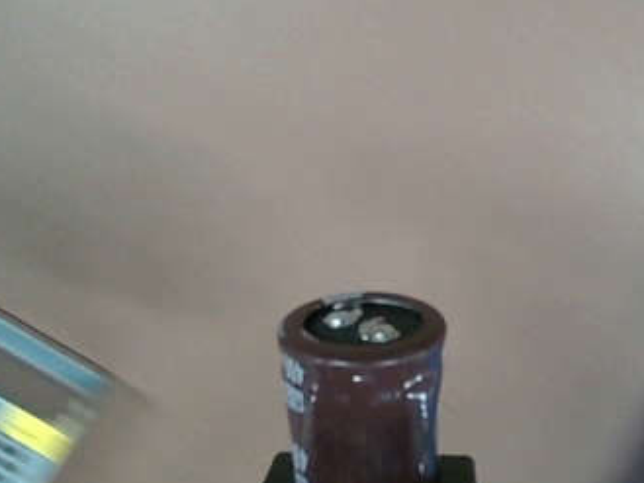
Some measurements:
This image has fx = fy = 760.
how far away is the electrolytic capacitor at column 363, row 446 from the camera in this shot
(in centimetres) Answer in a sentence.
The camera sees the electrolytic capacitor at column 363, row 446 at a depth of 13.2 cm.
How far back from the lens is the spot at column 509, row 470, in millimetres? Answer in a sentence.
In camera coordinates, the spot at column 509, row 470 has a depth of 294 mm.
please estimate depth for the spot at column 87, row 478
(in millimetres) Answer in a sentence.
From the viewpoint of this photo, the spot at column 87, row 478 is 307 mm away.
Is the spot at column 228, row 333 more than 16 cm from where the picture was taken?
yes
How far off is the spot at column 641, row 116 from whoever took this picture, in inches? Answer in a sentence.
The spot at column 641, row 116 lies at roughly 10.2 in from the camera.
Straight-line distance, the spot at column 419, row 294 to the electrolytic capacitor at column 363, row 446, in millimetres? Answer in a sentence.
The Euclidean distance from the spot at column 419, row 294 to the electrolytic capacitor at column 363, row 446 measures 152 mm.
